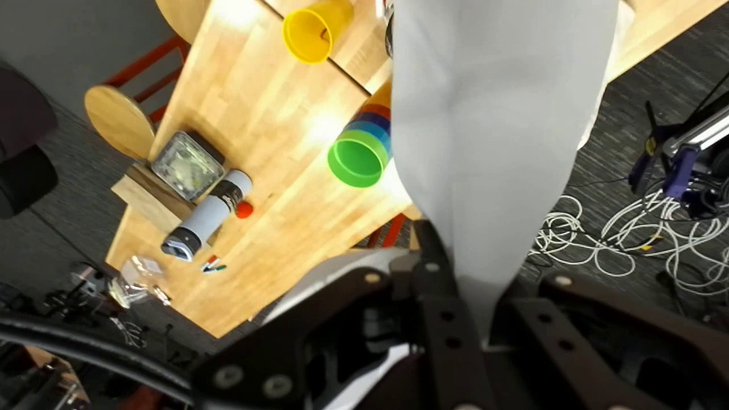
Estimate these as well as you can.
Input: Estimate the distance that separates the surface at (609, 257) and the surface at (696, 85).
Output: 92.1 cm
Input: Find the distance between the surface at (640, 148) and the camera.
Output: 171.2 cm
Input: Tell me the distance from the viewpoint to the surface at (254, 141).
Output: 101.8 cm
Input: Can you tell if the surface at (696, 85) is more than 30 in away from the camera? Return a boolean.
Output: True
